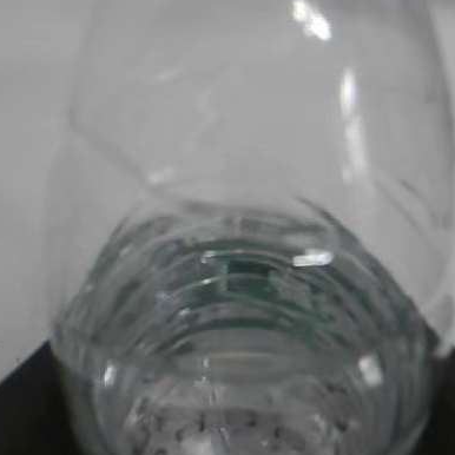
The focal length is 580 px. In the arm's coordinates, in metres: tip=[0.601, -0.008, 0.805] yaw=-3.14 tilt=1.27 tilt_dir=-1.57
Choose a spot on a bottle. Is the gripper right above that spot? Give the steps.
Bottle: at (255, 200)
Where the gripper would land: below the picture
Error right in the picture: about 0.009 m
Error up in the picture: about 0.145 m
Picture right, in the arm's axes = (cos(yaw), sin(yaw)) = (cos(-3.14), sin(-3.14)) = (-1.000, -0.002)
Picture up, in the arm's axes = (-sin(yaw), cos(yaw)) = (0.002, -1.000)
Move = error right * picture right + error up * picture up = 0.009 * (-1.000, -0.002) + 0.145 * (0.002, -1.000) = (-0.009, -0.145) m
New position = tip + move = (0.601, -0.008) + (-0.009, -0.145) = (0.592, -0.153) m
Length of the move = sqrt((-0.009)^2 + (-0.145)^2) = 0.145 m
Lined up (within 0.02 m)? 0.145 >= 0.02, so no
